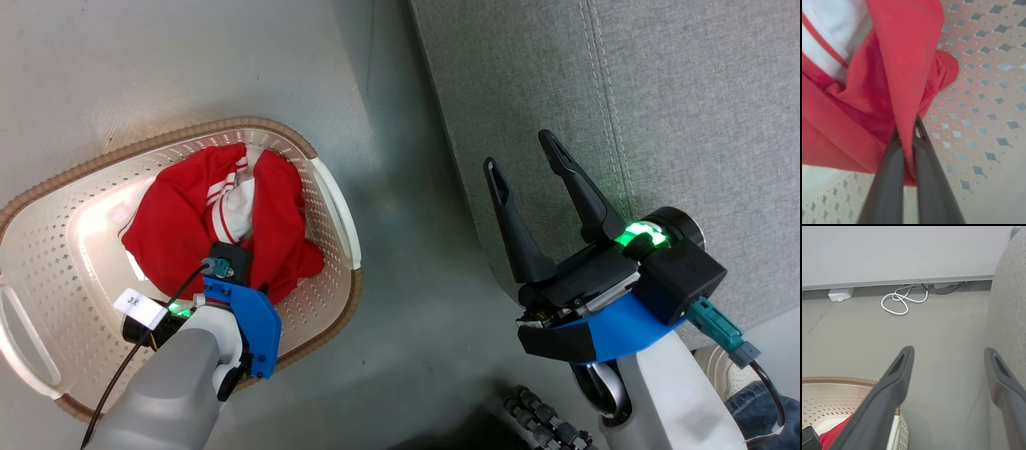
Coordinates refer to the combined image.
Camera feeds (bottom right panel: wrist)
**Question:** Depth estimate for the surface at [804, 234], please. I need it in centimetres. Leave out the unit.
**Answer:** 66.4

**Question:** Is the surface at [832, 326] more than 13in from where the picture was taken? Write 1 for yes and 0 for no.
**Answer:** 1

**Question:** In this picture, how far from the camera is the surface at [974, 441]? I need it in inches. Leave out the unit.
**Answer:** 14.1

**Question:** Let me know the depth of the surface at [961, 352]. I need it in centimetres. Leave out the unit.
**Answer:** 52.1

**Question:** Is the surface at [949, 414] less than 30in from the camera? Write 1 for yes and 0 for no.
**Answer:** 1

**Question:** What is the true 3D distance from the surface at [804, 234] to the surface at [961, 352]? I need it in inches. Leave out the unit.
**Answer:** 25.5

